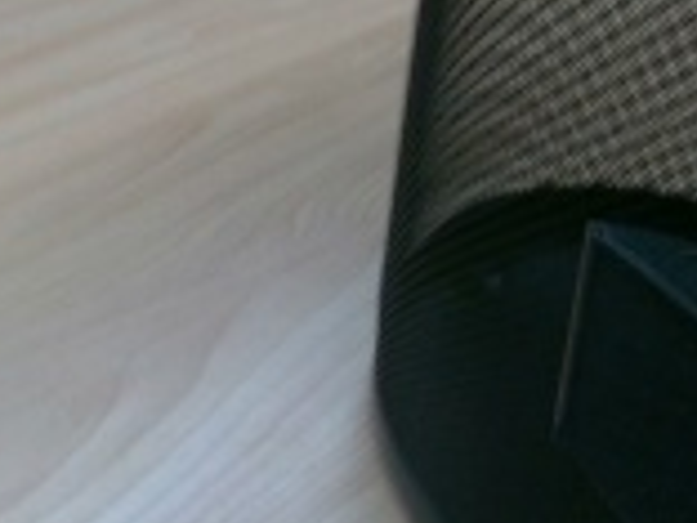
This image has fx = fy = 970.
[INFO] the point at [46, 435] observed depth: 29.4 cm.
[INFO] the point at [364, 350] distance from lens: 33.9 cm.
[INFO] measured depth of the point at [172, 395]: 31.3 cm.
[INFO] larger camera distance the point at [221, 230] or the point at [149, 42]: The point at [149, 42].
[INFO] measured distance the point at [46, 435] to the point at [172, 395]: 4.3 cm.
